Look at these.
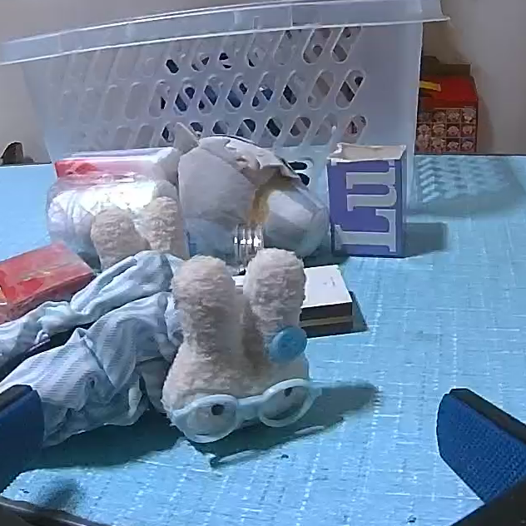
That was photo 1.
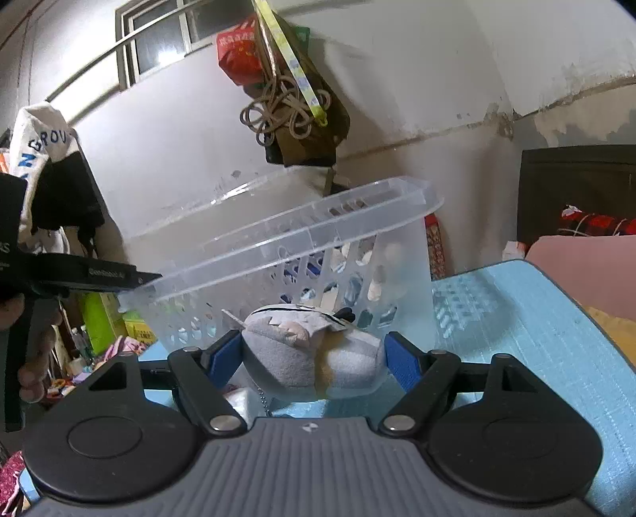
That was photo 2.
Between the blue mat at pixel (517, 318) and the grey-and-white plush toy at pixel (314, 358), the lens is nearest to the grey-and-white plush toy.
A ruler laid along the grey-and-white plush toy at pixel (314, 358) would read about 6 cm.
